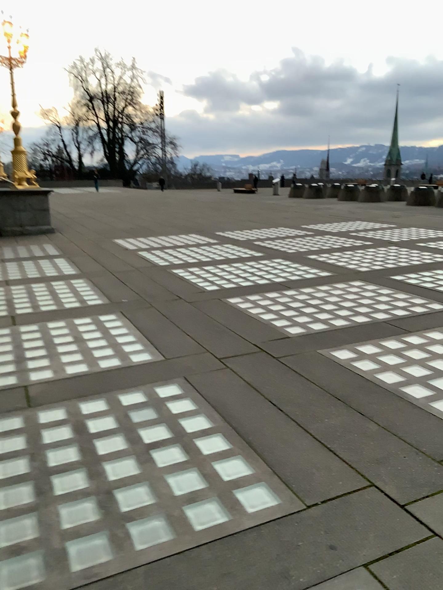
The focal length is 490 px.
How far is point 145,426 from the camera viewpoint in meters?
3.11

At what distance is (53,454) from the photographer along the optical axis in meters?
2.79

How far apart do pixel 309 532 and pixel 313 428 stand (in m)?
0.91

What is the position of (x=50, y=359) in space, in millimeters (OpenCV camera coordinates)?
(-1444, 605, 4191)

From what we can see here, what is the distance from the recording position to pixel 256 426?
3.08m

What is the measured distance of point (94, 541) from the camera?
7.18 feet

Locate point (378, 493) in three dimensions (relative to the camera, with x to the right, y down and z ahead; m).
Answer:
(0.77, 1.00, 2.41)

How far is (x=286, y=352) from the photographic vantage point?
14.2 feet

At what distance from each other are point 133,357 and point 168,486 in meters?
1.86

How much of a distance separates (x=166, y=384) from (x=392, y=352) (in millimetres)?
1982

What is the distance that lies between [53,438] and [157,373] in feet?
3.67

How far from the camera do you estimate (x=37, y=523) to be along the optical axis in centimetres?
225

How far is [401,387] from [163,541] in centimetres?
218

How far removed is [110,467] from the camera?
2666mm

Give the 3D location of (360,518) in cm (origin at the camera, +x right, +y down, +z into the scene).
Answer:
(63, 105, 224)

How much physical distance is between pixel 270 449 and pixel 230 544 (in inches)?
30.0

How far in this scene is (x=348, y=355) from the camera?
423 centimetres

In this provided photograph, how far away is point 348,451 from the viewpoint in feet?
9.09
